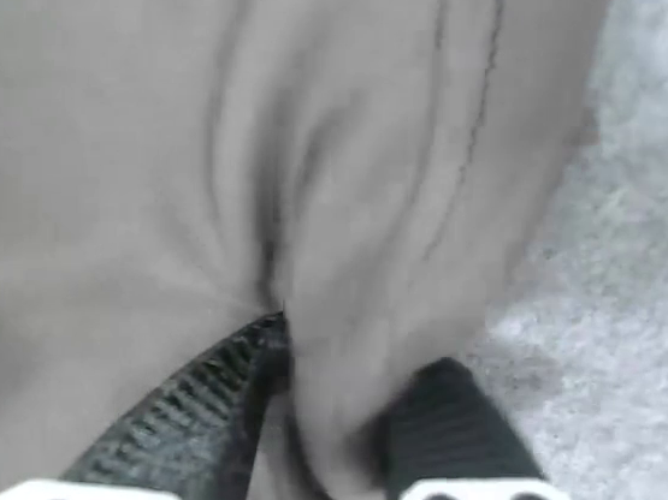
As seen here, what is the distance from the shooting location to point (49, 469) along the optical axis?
0.466ft

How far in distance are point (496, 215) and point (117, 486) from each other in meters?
0.078

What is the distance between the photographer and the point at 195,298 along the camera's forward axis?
0.131 meters

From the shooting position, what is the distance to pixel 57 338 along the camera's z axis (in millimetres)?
136

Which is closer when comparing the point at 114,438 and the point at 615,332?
the point at 114,438

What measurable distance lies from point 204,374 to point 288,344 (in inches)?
0.83

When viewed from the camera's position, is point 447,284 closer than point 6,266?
Yes

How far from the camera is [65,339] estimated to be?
136 millimetres

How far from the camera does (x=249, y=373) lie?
10.5cm

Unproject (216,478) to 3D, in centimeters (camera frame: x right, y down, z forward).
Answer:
(-1.8, 3.5, 8.2)

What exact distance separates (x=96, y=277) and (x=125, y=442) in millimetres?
57

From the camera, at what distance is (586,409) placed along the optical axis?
0.120 metres

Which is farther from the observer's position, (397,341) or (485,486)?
(397,341)

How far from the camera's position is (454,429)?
90 mm

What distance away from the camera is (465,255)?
0.105 meters

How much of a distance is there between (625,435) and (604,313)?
0.113ft

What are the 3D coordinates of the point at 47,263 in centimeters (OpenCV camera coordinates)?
(-6.9, 0.3, 13.0)
